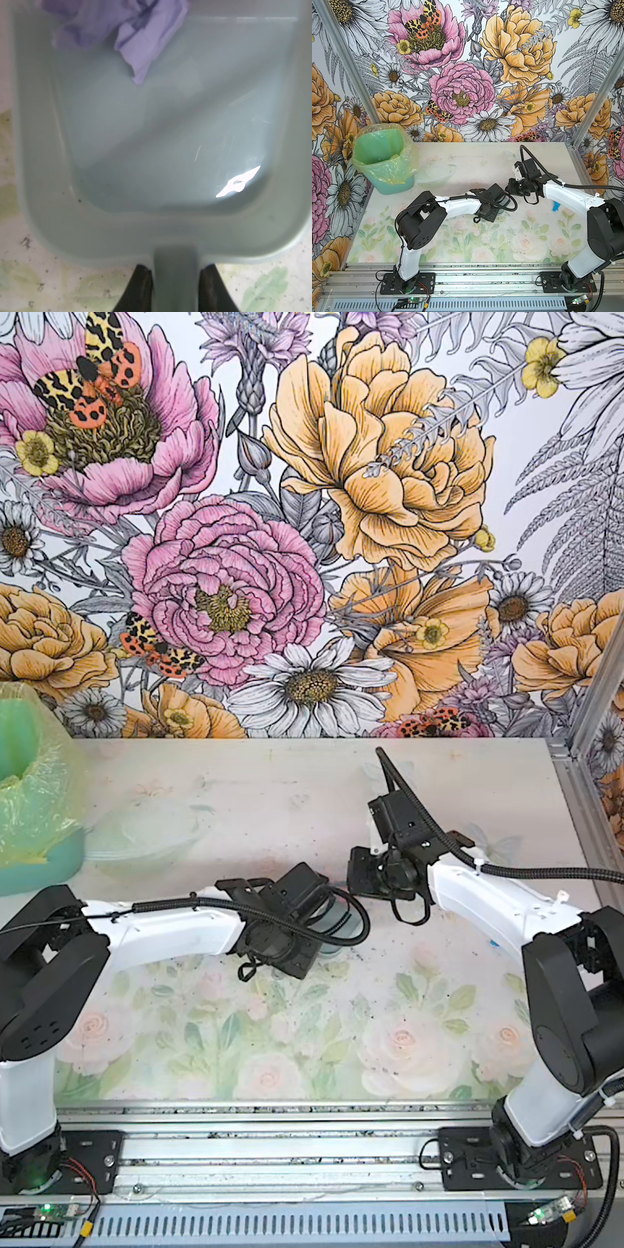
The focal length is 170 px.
Depth to the point at <234, 188>, please. 9.1 cm
For this image, determine the depth of the point at <97, 292>. 10.6 cm
how much farther is the point at <11, 267> compared to the point at <139, 99> 2.3 cm
Report the depth value at the point at <248, 136>. 8.5 cm
Less than 4 cm between the lens and the point at <269, 25>? Answer yes or no. no
